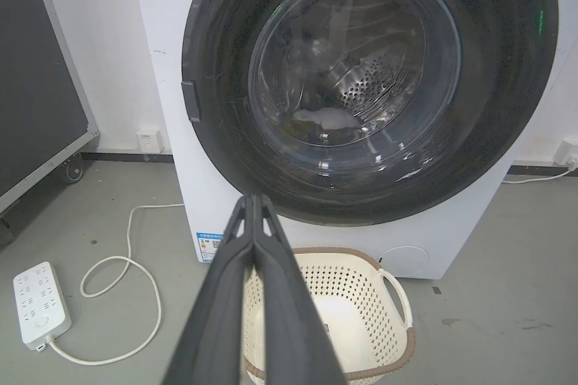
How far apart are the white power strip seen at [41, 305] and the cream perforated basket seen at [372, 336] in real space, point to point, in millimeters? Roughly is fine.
The segment joining the white power strip seen at [41, 305] and the cream perforated basket seen at [372, 336] has a length of 761mm.

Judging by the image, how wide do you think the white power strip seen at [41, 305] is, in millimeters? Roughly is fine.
The white power strip seen at [41, 305] measures 107mm across.

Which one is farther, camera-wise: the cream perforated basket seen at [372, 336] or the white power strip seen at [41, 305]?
Depth comparison of the cream perforated basket seen at [372, 336] and the white power strip seen at [41, 305]: the farther is the white power strip.

